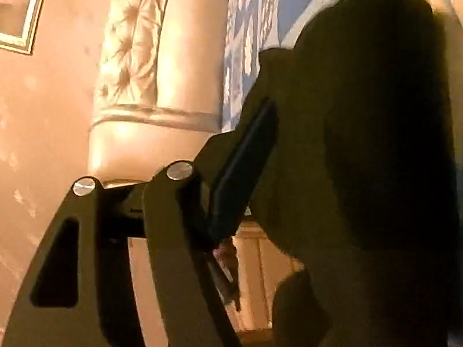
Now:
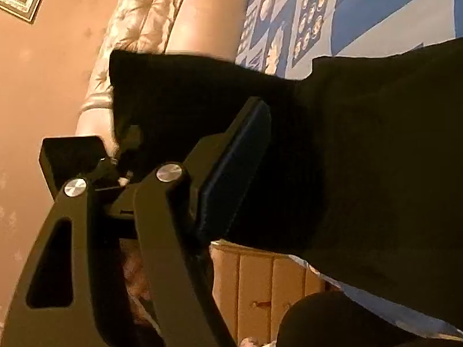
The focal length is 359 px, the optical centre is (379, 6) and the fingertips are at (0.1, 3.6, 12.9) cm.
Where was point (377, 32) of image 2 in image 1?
[302, 21]
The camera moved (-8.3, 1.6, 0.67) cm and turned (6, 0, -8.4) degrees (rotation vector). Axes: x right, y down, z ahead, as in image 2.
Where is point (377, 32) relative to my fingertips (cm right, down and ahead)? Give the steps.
Same point in image 1: (302, 21)
Lens distortion: small
Without the rotation = (302, 21) rotated by (-6, 0, 8.4) degrees = (297, 47)
Disparity in x = 297 - 377 = -80 px
Pixels from centre = 297 - 379 = -82 px
Depth = (focal length * move right - pixels from centre * move ahead) / disparity = (359 * (-8.3) - (-82) * 0.67) / (-80) = (-2979.7 - (-54.94)) / (-80) = -2924.76 / (-80) = 36.6 cm
Right of the camera = (x - centre x) * depth / focal length = (377 - 379) * 36.6 / 359 = -0.2 cm
Down from the camera = (y - centre y) * depth / focal length = (32 - 6) * 36.6 / 359 = 2.7 cm
From the fingertips = (right, down, depth) - fingertips = (-0.2, 2.7, 36.6) - (0.1, 3.6, 12.9) = (-0.3, -0.9, 23.7) cm
Between the fingers? no
